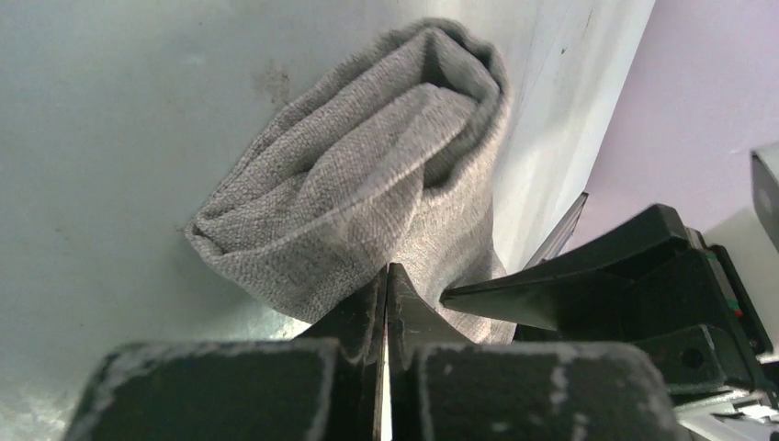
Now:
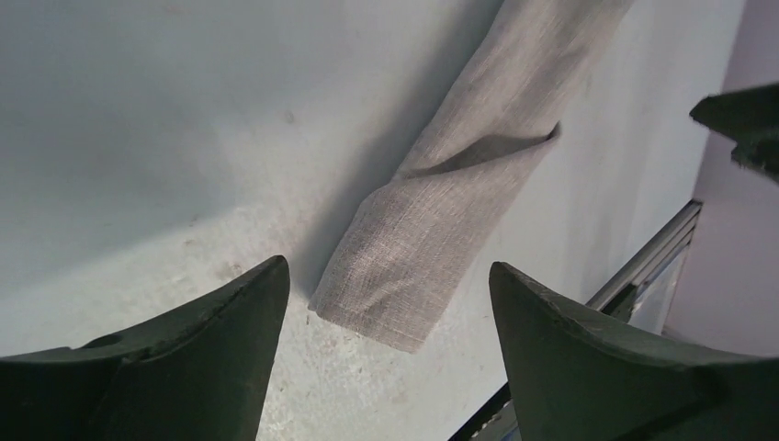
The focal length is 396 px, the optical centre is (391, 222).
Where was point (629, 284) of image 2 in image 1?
[543, 260]
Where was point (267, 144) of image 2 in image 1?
out of view
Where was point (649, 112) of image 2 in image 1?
[597, 85]
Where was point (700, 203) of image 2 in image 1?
[587, 194]
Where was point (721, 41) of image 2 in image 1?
[634, 42]
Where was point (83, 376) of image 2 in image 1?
on the gripper
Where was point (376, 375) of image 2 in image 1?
hidden
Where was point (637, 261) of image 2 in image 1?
[550, 239]
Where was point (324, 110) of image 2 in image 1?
out of view
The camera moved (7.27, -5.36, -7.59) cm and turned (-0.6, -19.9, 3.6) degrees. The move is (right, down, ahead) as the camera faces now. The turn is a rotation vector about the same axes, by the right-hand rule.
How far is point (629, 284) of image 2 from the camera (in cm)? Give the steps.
Match in image 1: (543, 260)
Lens distortion: small
Corrected for the turn = (543, 260) rotated by (0.6, 19.9, -3.6) degrees = (736, 247)
Shift in x = 736 - 629 = 107 px
Pixels from centre = 736 - 391 = 345 px
Depth = (focal length × move right - pixels from centre × move ahead) / shift = (396 × 7.27 - 345 × (-7.59)) / 107 = (2878.92 - (-2618.55)) / 107 = 5497.47 / 107 = 51.4 cm
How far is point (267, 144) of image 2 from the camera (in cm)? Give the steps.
Match in image 1: out of view, so can't triangulate
Depth by eye ≈ 16.0 cm
